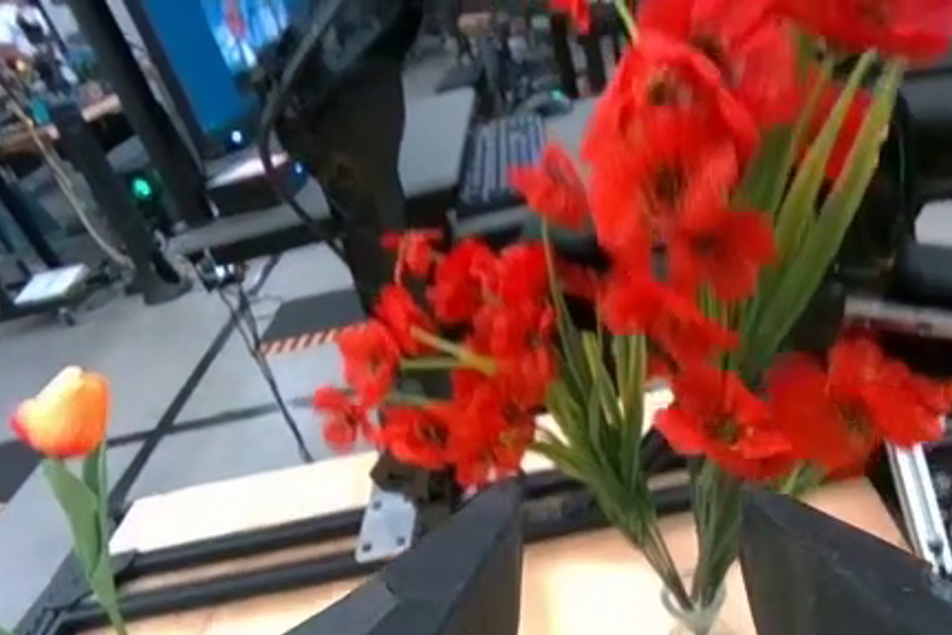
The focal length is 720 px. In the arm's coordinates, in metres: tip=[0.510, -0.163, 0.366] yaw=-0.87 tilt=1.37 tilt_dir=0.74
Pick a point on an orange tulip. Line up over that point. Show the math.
Orange tulip: pixel (60, 420)
Where the gripper would land: below the picture
Gap right in the picture ≈ -0.266 m
Gap up in the picture ≈ 0.194 m
Picture right, in the arm's axes = (cos(yaw), sin(yaw)) = (cos(-0.87), sin(-0.87)) = (0.645, -0.764)
Picture up, in the arm's axes = (-sin(yaw), cos(yaw)) = (0.764, 0.645)
Move = gap right × picture right + gap up × picture up = -0.266 × (0.645, -0.764) + 0.194 × (0.764, 0.645) = (-0.023, 0.328) m
New position = tip + move = (0.510, -0.163) + (-0.023, 0.328) = (0.487, 0.165) m
Distance to move = √((-0.023)² + 0.328²) = 0.329 m
Lined up already (within 0.02 m)? 0.329 ≥ 0.02, so no
